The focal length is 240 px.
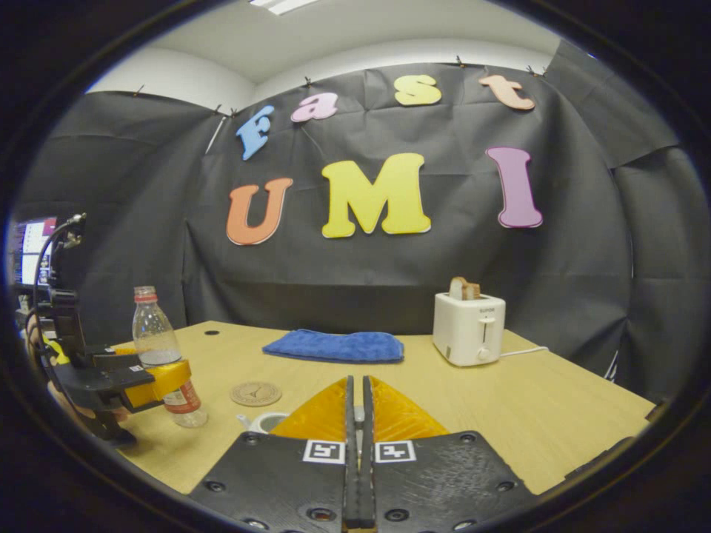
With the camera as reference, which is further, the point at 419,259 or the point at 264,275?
the point at 264,275

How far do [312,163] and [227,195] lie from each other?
0.469 metres

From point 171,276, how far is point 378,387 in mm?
1141

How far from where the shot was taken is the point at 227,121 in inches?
39.85

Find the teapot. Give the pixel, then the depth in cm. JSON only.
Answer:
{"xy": [264, 422], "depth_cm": 19.2}

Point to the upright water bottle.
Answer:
(162, 348)

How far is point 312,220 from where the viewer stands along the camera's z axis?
0.845 meters

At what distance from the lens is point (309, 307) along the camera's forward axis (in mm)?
812

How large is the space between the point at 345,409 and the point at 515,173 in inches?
32.48

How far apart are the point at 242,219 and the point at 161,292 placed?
0.551 m

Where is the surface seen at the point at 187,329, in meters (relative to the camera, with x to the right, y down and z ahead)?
(-0.663, 0.271, 0.725)

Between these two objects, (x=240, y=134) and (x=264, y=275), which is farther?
(x=240, y=134)

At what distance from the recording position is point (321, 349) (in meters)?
0.577

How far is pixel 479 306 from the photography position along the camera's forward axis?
443 mm

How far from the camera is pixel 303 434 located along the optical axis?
0.242 feet

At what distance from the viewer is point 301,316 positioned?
821 mm

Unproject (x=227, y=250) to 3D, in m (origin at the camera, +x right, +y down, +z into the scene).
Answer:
(-0.553, -0.081, 0.918)

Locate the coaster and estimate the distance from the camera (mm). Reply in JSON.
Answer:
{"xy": [255, 394], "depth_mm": 347}

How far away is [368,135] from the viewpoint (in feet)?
2.648

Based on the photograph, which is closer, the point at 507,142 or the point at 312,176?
the point at 507,142
